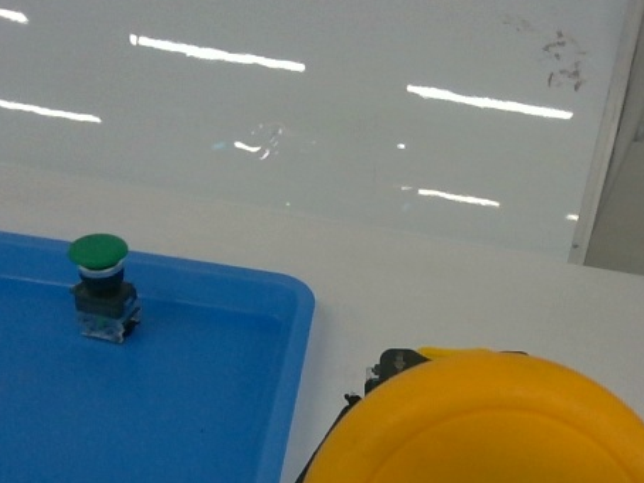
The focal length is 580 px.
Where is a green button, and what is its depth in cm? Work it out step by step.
Pixel: (95, 252)
Edges: (68, 252), (126, 252)
Apparent size = 126 − 68 = 58 px
Real size ≈ 3.7 cm
Distance from the camera = focal length × real size ÷ apparent size = 580 × 3.7 ÷ 58 = 37.0 cm
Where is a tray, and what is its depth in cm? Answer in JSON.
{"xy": [87, 455], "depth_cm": 34.8}
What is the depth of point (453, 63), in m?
0.606
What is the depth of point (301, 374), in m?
0.390
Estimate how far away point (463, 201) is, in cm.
63.7
